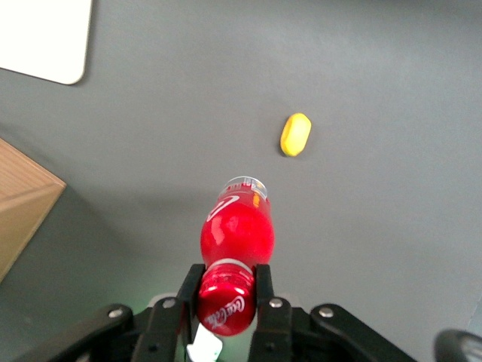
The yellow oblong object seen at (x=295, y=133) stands 1.6 in high.
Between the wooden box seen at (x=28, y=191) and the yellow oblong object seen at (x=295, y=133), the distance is 19.2 in.
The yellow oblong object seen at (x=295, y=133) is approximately 2.0 in in width.
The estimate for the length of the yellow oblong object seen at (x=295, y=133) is 3.3 in.
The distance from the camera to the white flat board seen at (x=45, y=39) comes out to 21.4 in.
